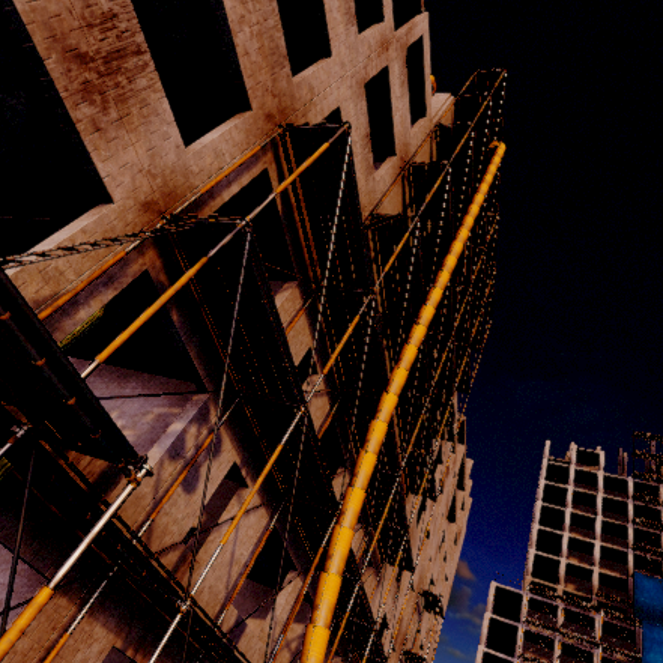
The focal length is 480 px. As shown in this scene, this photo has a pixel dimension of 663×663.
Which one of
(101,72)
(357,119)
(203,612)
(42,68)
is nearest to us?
(42,68)

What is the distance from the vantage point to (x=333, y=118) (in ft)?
44.3

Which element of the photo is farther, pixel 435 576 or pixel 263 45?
pixel 435 576

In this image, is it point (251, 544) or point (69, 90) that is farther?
point (251, 544)

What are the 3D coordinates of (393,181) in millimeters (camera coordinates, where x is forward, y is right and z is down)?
(17666, 2202, -5333)

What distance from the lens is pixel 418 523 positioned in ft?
114

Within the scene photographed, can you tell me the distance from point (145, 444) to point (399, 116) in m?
14.0

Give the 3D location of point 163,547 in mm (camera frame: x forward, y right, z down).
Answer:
(8786, -3171, 4088)

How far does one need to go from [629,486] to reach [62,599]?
82659 millimetres

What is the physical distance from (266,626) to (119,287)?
36.2 ft

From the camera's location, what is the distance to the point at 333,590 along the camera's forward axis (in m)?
9.06

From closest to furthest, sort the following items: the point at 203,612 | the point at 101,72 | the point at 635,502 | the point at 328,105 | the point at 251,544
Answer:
the point at 101,72, the point at 203,612, the point at 251,544, the point at 328,105, the point at 635,502

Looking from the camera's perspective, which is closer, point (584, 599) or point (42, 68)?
point (42, 68)

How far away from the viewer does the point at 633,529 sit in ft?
210

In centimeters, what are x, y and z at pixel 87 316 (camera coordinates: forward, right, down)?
(688, -348, -19)

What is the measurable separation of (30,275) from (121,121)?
262cm

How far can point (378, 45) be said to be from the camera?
49.2 ft

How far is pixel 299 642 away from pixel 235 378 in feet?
40.9

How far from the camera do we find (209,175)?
8889 millimetres

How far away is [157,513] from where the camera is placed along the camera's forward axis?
8.18 metres

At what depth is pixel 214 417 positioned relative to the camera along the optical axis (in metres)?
9.76

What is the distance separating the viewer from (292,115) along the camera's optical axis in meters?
11.2

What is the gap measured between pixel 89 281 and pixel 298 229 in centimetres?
623
